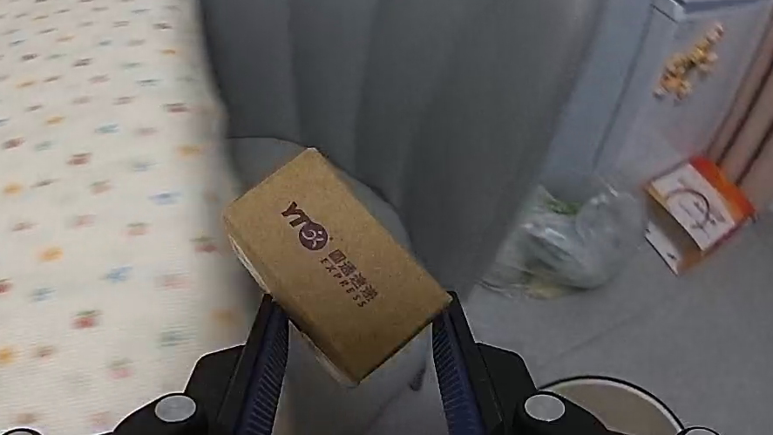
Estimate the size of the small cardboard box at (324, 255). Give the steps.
Physical size ≈ 4.5 cm
Endpoints: (260, 182), (403, 346)
Size in pixels = sqrt((403 - 260)^2 + (346 - 182)^2) = 218 px
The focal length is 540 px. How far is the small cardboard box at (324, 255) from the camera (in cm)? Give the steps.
Depth = focal length * physical size / size in pixels = 540 * 4.5 / 218 = 11.1 cm
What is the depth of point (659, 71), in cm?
82.1
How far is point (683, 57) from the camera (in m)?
0.820
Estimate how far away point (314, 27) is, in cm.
57.7
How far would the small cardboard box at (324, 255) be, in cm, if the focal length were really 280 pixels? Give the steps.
Depth = focal length * physical size / size in pixels = 280 * 4.5 / 218 = 5.8 cm
